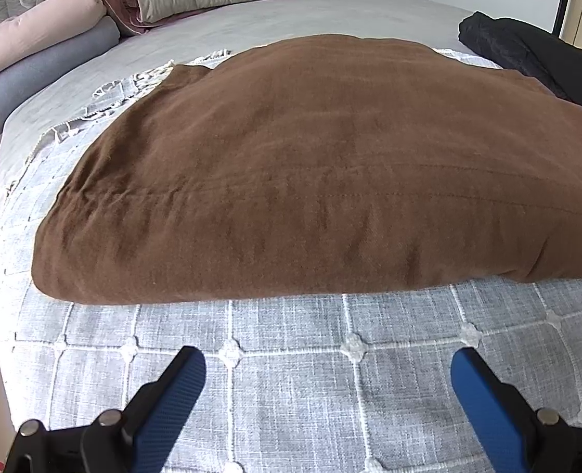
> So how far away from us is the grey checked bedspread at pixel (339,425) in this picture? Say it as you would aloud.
Fourteen centimetres
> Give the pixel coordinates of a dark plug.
Can't see any dark plug
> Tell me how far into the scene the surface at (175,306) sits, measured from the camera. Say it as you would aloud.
Twenty centimetres
